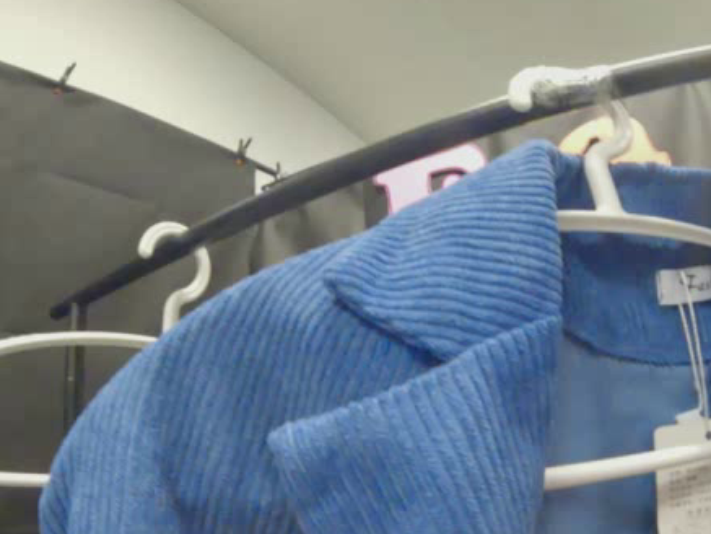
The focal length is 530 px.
### checking depth order, the surface at column 620, row 122 or the surface at column 13, row 209 nearer the camera?
1. the surface at column 620, row 122
2. the surface at column 13, row 209
1

### is the surface at column 186, row 140 further away than 0.9 metres from cam
1. Yes
2. No
1

### how far away is the surface at column 186, row 140 from the surface at column 392, row 336
1. 0.8 metres
2. 0.3 metres
3. 0.5 metres
4. 1.5 metres
4

### Estimate depth: the surface at column 202, row 38.
1. 7.1 metres
2. 3.0 metres
3. 1.9 metres
4. 4.6 metres
3

### Compute the depth of the surface at column 441, row 171 in camera coordinates.
1. 0.8 metres
2. 1.2 metres
2

### Does the surface at column 392, row 336 appear deeper in the image than the surface at column 394, row 49?
1. Yes
2. No
2

### The surface at column 620, row 122 is how far from the surface at column 202, row 38?
1. 3.6 metres
2. 1.3 metres
3. 2.2 metres
3

### Any idea how far the surface at column 441, row 171 is from the surface at column 13, row 209?
1. 0.4 metres
2. 1.0 metres
3. 2.1 metres
4. 4.6 metres
2

